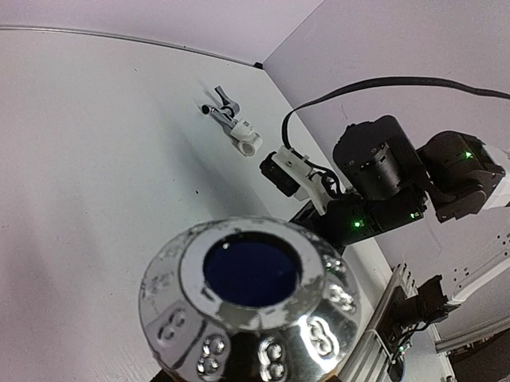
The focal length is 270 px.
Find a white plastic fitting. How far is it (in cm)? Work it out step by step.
Location: (249, 139)
Endpoints: (234, 127), (257, 150)
Span in pixels = √((257 - 234)² + (150 - 127)²) = 33 px
Actual span ≈ 5.7 cm
Distance = focal length · actual span / span in pixels = 270 · 5.7 / 33 = 46.6 cm
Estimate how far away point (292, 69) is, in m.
0.778
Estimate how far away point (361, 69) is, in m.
0.644
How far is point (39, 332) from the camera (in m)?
0.161
